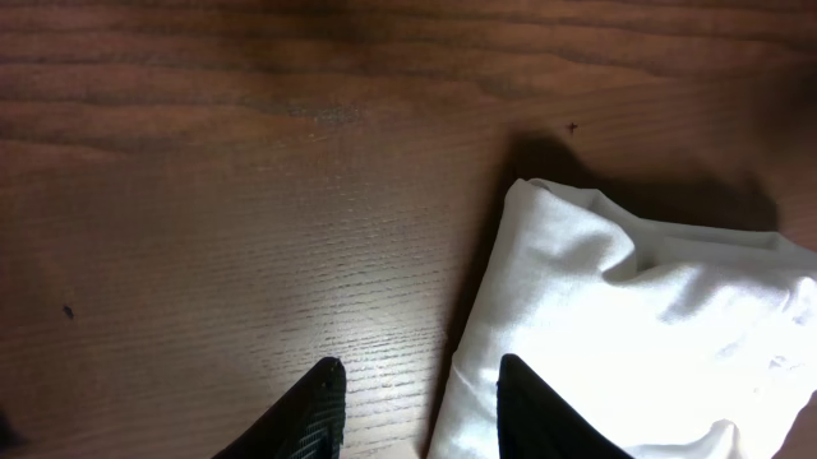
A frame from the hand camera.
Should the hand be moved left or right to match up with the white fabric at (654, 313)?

To reach the white fabric at (654, 313), the hand has to go right.

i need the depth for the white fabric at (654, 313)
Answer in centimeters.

The camera is separated from the white fabric at (654, 313) by 19 cm.

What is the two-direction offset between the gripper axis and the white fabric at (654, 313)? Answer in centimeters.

The sideways and vertical offset from the gripper's axis to the white fabric at (654, 313) is 11 cm right and 5 cm down.

